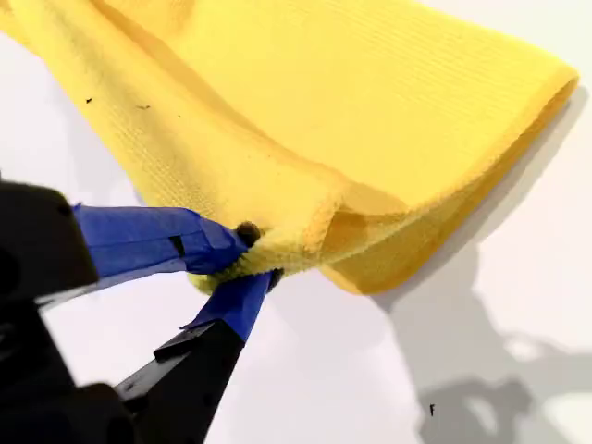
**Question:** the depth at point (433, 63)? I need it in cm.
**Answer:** It's roughly 17.9 centimetres from the lens.

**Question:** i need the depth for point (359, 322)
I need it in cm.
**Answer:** It's about 19.3 centimetres away.

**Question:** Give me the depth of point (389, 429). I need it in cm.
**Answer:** It's roughly 18.6 centimetres from the lens.

